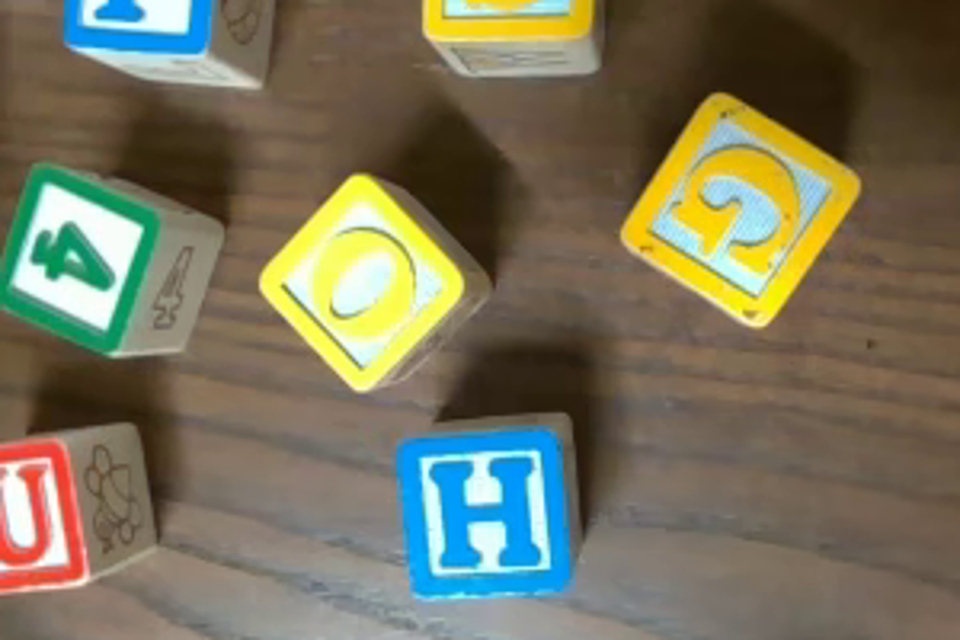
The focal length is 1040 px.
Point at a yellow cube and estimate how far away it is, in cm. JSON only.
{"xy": [750, 196], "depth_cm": 17.5}
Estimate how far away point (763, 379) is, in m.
0.21
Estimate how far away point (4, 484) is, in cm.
21.1
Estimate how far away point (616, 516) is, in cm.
21.6
